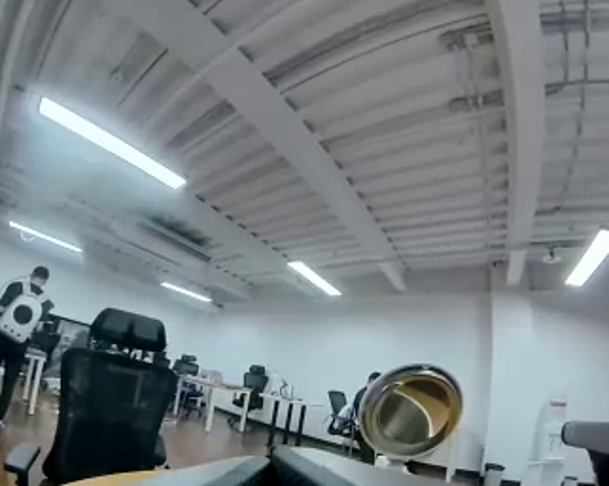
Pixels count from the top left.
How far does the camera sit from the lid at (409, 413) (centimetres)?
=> Around 29.7 cm.
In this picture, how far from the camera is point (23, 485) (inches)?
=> About 14.2 in.
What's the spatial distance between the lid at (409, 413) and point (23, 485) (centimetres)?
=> Best guess: 97.4 cm.
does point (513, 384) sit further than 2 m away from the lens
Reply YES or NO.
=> YES
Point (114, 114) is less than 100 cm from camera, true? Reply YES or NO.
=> NO
